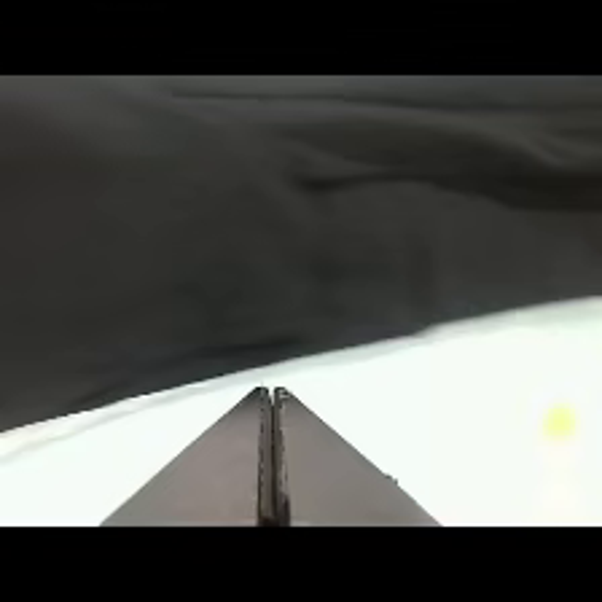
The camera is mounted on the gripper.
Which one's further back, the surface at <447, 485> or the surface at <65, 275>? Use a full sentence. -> For the surface at <447, 485> versus the surface at <65, 275>, the deeper object is the surface at <447, 485>.
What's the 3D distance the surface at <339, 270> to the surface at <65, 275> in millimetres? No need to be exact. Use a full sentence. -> A straight line from the surface at <339, 270> to the surface at <65, 275> would be 144 millimetres long.
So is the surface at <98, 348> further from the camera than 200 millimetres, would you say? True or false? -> True.
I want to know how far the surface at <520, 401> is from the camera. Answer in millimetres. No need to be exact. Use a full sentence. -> The camera is separated from the surface at <520, 401> by 413 millimetres.
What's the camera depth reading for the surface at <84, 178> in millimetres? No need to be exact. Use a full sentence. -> From where the picture was taken, the surface at <84, 178> is about 298 millimetres away.
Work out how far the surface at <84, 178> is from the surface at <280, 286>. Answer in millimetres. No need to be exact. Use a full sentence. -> From the surface at <84, 178> to the surface at <280, 286> it is 111 millimetres.
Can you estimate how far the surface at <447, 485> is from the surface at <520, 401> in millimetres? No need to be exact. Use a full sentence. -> The Euclidean distance from the surface at <520, 401> to the surface at <447, 485> measures 74 millimetres.
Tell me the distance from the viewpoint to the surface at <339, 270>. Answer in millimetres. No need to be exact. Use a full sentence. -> The camera is separated from the surface at <339, 270> by 355 millimetres.
